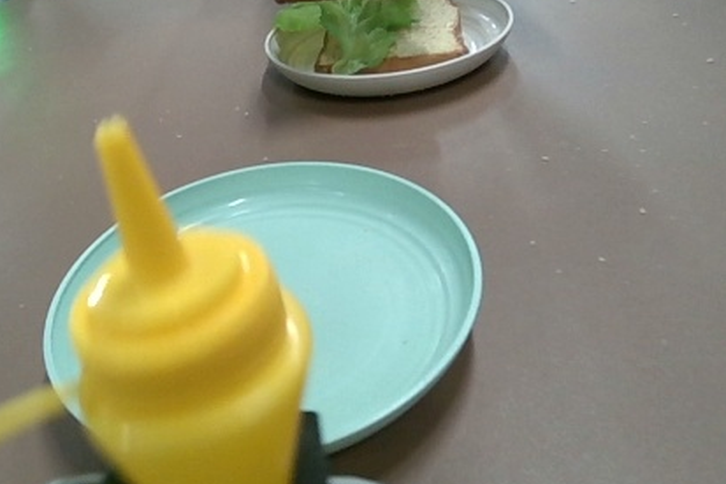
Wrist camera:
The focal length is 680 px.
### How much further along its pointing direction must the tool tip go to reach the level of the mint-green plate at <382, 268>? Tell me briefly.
Something like 170 millimetres.

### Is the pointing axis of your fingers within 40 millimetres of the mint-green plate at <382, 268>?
No.

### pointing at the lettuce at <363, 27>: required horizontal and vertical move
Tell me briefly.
83 millimetres to the right and 152 millimetres up, roughly.

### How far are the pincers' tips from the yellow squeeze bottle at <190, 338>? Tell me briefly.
Approximately 80 millimetres.

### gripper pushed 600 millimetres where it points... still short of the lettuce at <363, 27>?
No.

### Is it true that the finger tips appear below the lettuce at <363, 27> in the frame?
Yes.

